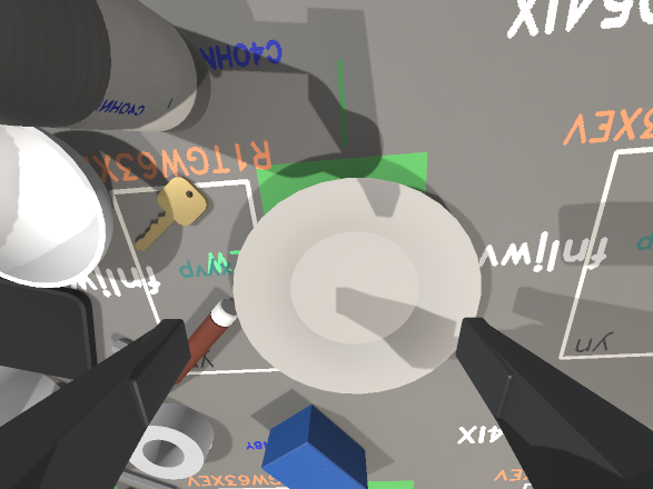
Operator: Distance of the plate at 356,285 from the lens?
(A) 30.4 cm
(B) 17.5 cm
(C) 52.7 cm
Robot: B
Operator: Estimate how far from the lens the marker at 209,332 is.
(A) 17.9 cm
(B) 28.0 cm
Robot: A
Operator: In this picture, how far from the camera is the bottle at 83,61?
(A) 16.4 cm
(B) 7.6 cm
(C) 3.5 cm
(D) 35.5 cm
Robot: B
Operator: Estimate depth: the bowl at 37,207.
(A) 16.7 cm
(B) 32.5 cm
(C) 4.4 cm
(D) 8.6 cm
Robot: A
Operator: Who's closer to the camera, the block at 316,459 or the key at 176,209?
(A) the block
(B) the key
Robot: B
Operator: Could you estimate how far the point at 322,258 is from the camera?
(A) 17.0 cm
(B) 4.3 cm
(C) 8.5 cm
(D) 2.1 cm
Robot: A
